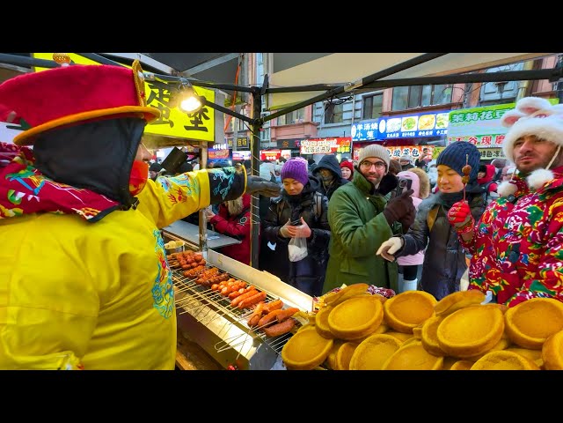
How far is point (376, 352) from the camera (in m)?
1.229
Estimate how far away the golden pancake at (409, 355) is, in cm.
111.3
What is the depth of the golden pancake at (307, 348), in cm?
140.0
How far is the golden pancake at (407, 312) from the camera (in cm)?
136.2
